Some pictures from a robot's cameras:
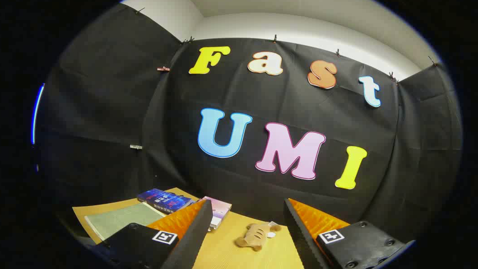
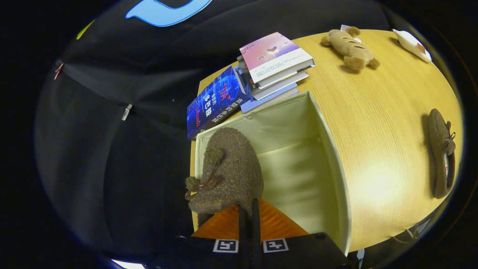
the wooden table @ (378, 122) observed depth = 220 millimetres
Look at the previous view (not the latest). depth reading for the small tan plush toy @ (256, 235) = 464 millimetres
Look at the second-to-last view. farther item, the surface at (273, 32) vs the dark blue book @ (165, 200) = The surface at (273, 32)
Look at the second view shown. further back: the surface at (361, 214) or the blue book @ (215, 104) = The blue book @ (215, 104)
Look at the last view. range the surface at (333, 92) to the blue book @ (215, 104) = 339 millimetres
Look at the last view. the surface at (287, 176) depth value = 306 millimetres
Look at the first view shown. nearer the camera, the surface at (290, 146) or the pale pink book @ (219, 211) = The pale pink book @ (219, 211)
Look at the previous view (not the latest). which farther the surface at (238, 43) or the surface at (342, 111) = The surface at (238, 43)
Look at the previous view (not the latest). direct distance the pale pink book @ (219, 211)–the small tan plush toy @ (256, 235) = 216 millimetres
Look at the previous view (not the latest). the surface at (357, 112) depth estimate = 725 millimetres
